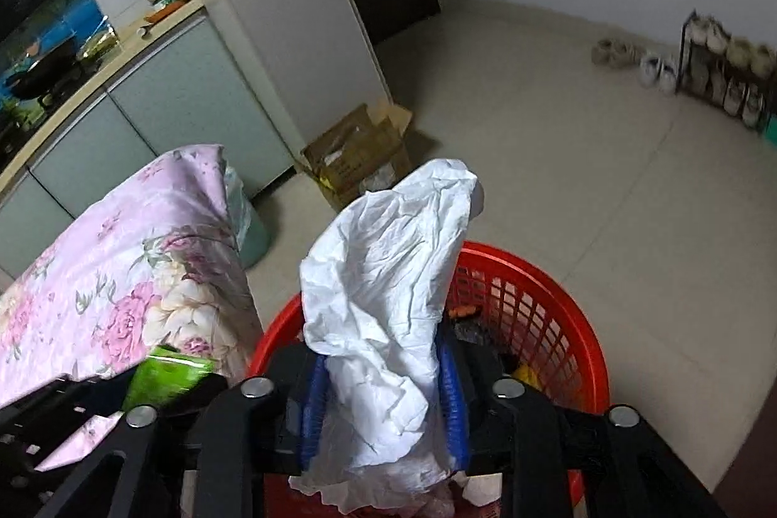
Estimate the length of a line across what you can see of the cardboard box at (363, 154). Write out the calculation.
Actual span ≈ 33.4 cm
Edge pixels: (320, 189), (411, 118)
Span in the image = sqrt((411 - 320)^2 + (189 - 118)^2) = 115 px
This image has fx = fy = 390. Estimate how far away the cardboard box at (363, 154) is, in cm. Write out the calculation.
Depth = focal length * actual span / span in the image = 390 * 33.4 / 115 = 113.3 cm
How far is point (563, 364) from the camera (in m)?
0.20
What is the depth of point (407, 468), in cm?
8.7
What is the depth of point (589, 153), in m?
1.09
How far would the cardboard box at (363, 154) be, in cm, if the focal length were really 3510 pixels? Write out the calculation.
Depth = focal length * actual span / span in the image = 3510 * 33.4 / 115 = 1019.4 cm
